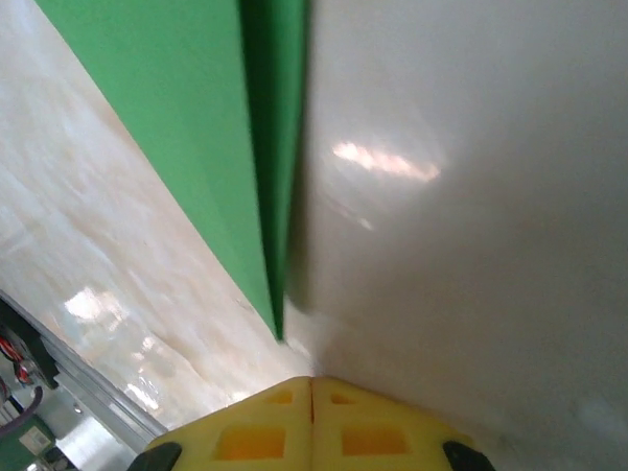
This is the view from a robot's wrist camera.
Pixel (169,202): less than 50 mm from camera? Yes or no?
No
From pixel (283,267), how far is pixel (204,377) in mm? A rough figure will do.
Approximately 77 mm
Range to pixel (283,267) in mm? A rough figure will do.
Approximately 75 mm
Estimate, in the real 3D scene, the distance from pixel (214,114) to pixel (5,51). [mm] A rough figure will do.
Approximately 77 mm
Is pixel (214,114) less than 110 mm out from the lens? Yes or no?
Yes
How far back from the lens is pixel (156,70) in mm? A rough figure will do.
Approximately 69 mm
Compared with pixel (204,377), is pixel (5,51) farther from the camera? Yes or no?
No
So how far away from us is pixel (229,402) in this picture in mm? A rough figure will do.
Approximately 131 mm
